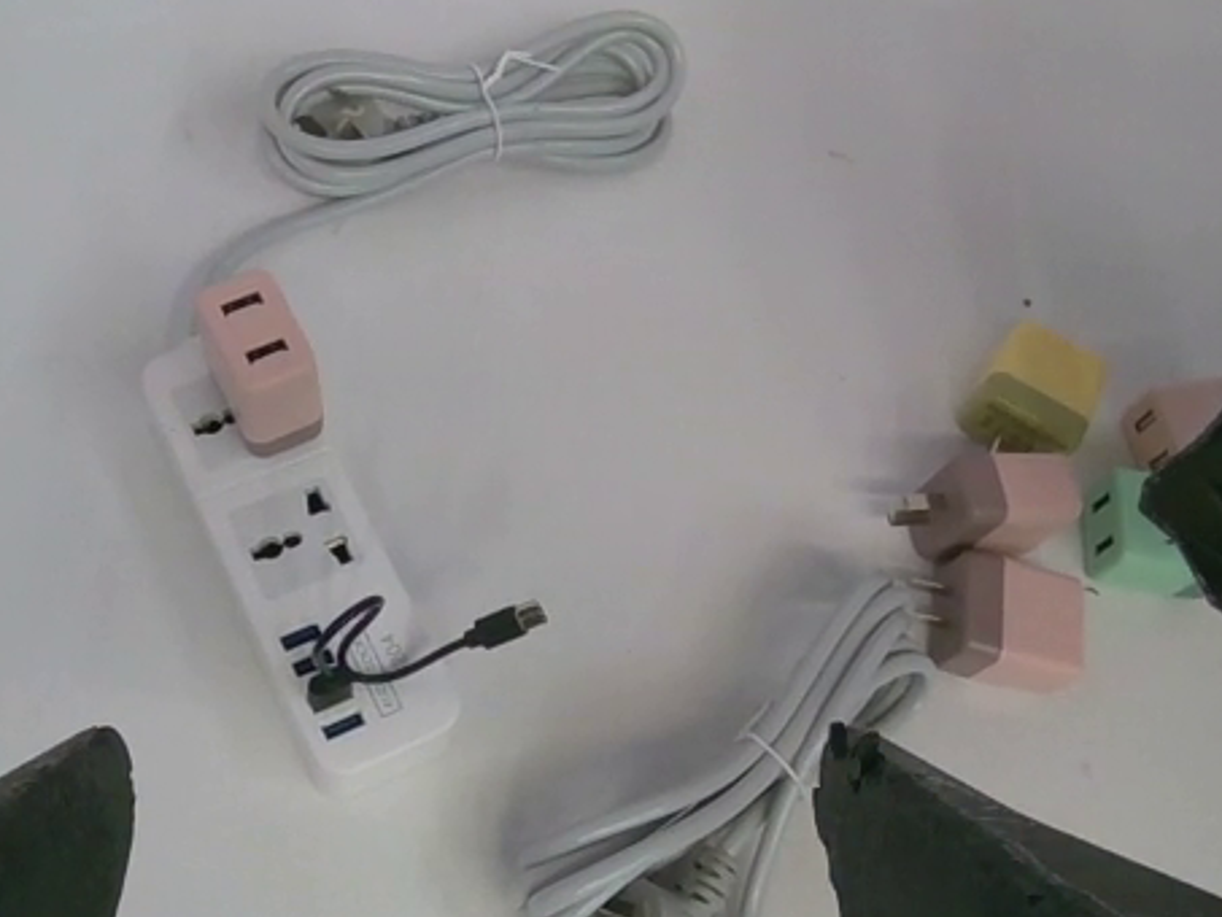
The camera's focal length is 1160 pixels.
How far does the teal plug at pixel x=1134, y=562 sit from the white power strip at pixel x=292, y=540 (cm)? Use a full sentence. The actual distance between the white power strip at pixel x=292, y=540 and the teal plug at pixel x=1134, y=562 is close to 30.3 cm.
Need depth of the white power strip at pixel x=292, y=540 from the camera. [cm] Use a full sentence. Relative to the camera, the white power strip at pixel x=292, y=540 sits at a depth of 37.4 cm.
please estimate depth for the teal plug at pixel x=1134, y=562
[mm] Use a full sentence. Relative to the camera, the teal plug at pixel x=1134, y=562 sits at a depth of 422 mm.
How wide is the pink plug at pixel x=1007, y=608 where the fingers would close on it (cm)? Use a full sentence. The pink plug at pixel x=1007, y=608 is roughly 4.9 cm across.
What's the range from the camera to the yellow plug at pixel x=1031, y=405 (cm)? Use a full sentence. The estimated depth of the yellow plug at pixel x=1031, y=405 from the camera is 43.3 cm.
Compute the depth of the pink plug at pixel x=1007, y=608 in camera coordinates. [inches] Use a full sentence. The distance from the camera to the pink plug at pixel x=1007, y=608 is 15.8 in.
